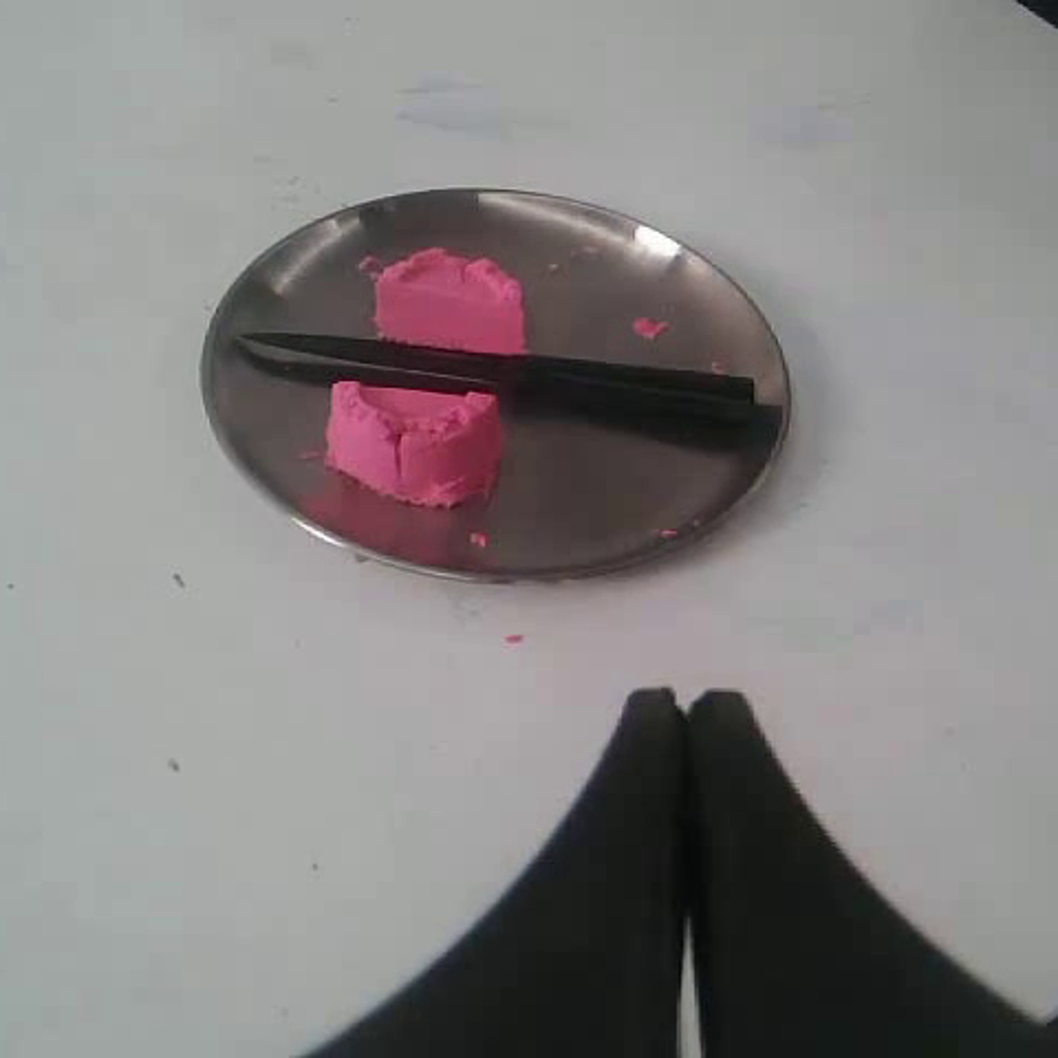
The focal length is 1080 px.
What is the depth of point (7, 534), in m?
0.407
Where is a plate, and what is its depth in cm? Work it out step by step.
Position in the image: (591, 497)
Opposite edges: (201, 384), (787, 384)
Size in pixels = 787 - 201 = 586 px
Actual size: about 26.0 cm
Depth = focal length * actual size / size in pixels = 1080 * 26.0 / 586 = 47.9 cm
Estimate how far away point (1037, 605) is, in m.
0.467
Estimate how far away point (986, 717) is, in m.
0.421
